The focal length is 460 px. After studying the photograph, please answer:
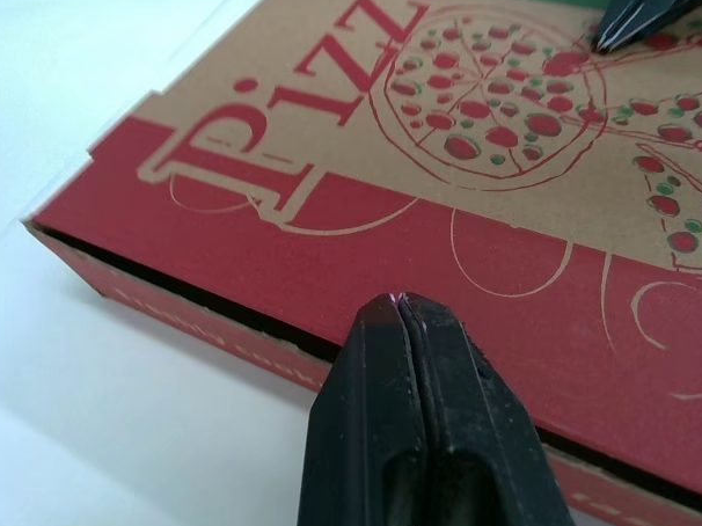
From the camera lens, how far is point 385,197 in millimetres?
127

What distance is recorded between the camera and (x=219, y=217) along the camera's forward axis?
0.128m

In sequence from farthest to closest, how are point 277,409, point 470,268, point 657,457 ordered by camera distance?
1. point 277,409
2. point 470,268
3. point 657,457

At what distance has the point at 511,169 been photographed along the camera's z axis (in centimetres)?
13.0

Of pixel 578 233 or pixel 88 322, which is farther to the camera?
pixel 88 322

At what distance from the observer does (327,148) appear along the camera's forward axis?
0.465 feet

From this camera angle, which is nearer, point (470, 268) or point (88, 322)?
point (470, 268)

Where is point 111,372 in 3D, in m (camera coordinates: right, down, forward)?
(-0.081, 0.037, 0.152)

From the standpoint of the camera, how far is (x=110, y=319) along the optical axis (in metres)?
0.163

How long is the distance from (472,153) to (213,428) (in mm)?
115

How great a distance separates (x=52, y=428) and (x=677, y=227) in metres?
0.192

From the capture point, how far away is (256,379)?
146mm

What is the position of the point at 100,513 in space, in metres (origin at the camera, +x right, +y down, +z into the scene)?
(-0.072, 0.072, 0.129)

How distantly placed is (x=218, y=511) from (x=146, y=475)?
0.026m

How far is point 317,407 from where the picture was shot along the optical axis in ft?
0.221

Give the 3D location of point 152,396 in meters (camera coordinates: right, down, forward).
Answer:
(-0.064, 0.044, 0.147)

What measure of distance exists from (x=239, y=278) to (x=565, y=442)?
0.082 metres

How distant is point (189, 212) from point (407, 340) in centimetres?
8.2

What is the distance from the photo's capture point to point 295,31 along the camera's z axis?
18.3cm

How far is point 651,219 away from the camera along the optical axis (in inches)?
4.54

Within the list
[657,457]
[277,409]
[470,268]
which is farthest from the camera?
[277,409]

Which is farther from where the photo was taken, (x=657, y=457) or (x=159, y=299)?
(x=159, y=299)

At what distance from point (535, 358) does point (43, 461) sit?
0.147 m
